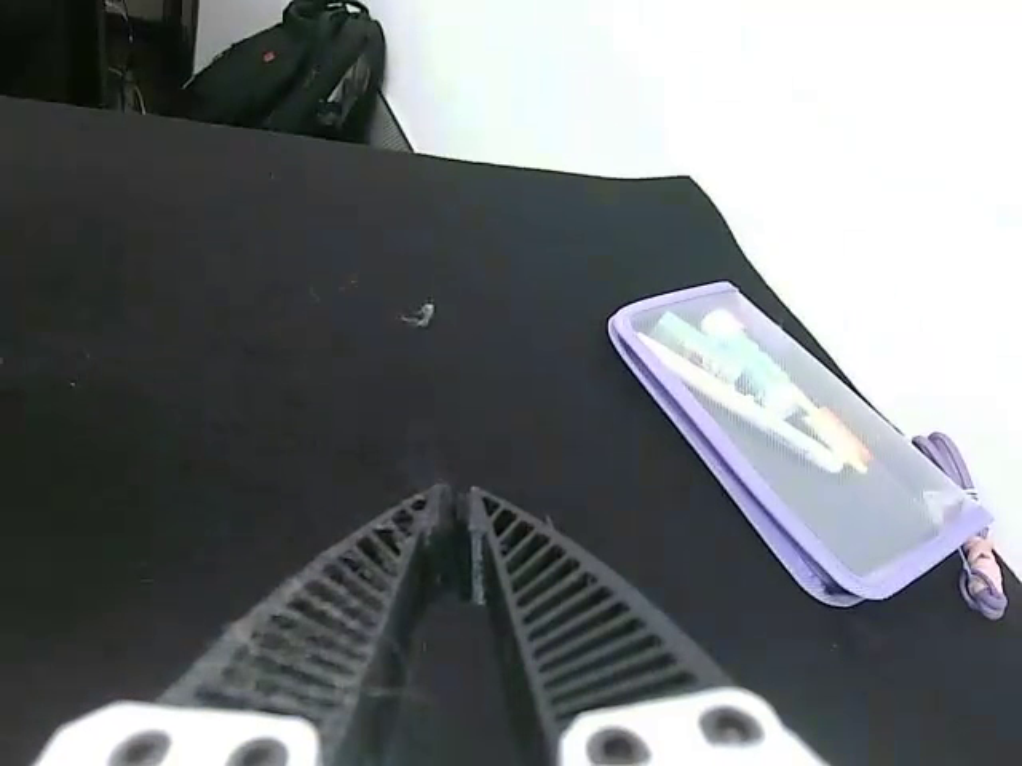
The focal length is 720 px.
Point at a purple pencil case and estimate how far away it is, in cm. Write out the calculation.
Location: (783, 433)
Opposite edges: (622, 310), (925, 572)
Span in the image = sqrt((925 - 622)^2 + (572 - 310)^2) = 401 px
Actual span ≈ 20.5 cm
Distance from the camera = focal length * actual span / span in the image = 720 * 20.5 / 401 = 36.8 cm
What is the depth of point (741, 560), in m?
0.337
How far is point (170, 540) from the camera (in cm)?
25.7
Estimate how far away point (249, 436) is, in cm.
29.3
